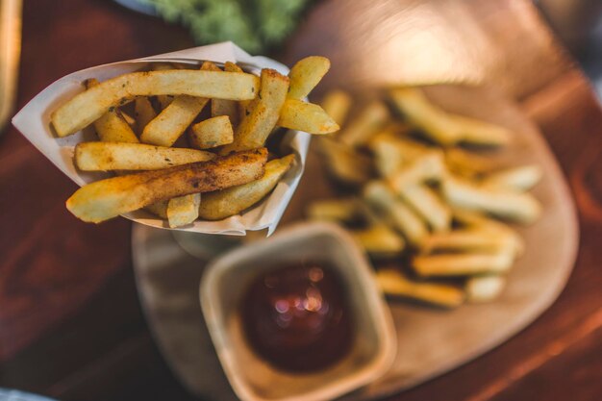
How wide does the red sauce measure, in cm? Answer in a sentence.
I'd estimate 5.6 cm.

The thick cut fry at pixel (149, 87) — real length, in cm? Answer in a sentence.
I make the thick cut fry at pixel (149, 87) about 7.4 cm.

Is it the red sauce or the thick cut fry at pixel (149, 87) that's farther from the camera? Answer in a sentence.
The red sauce is further.

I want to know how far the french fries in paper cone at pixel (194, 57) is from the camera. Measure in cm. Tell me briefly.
32.9 cm from the camera.

